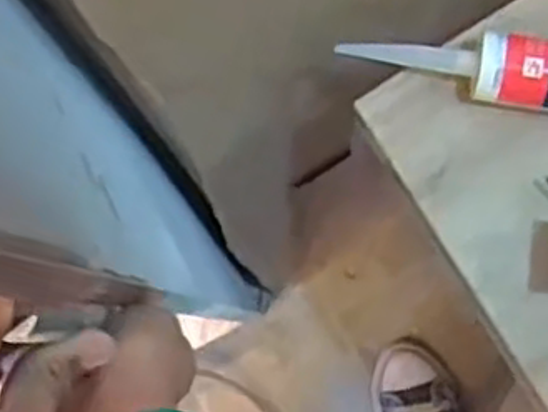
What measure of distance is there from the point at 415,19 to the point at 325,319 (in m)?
0.578

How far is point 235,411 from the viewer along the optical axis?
1.272 m

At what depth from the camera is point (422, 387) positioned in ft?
3.988

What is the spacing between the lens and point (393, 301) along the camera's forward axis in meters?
1.288

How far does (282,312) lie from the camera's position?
1289 millimetres

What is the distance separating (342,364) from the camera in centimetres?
125.9

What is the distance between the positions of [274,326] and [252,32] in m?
0.674

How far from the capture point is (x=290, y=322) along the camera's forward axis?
1282mm

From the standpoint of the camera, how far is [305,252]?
49.67 inches

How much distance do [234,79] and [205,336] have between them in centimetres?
56.3

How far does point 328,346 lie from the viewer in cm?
126.7

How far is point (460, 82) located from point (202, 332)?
58.0 cm

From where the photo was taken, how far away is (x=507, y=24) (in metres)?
0.744

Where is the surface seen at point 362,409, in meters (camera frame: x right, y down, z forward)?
(0.108, 0.251, 1.238)

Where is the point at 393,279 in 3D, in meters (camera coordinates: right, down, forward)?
(0.152, 0.093, 1.277)

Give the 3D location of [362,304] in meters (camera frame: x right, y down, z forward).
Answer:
(0.113, 0.126, 1.296)
